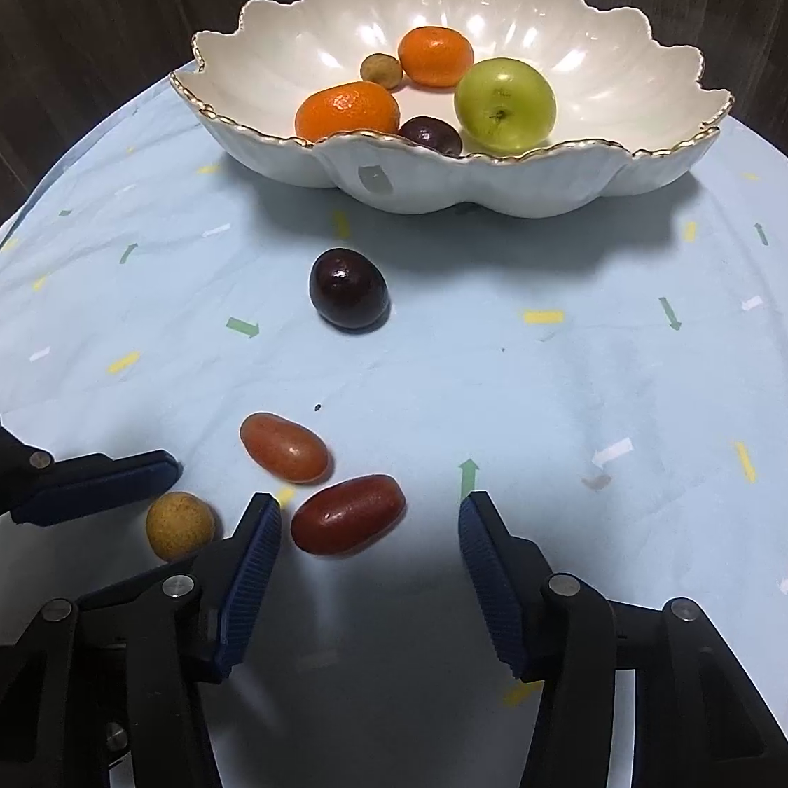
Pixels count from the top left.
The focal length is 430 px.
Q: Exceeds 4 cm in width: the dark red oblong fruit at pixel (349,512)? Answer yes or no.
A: No.
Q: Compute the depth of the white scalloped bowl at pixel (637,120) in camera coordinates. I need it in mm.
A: I'd say 167 mm.
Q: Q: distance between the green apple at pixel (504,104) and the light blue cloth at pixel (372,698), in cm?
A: The distance is about 23 cm.
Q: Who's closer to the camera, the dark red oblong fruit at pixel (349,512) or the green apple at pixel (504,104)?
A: The dark red oblong fruit is in front.
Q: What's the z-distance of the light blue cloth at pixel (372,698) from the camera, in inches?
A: Somewhere near 4 in.
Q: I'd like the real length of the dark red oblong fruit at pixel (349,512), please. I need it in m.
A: Roughly 0.03 m at its longest.
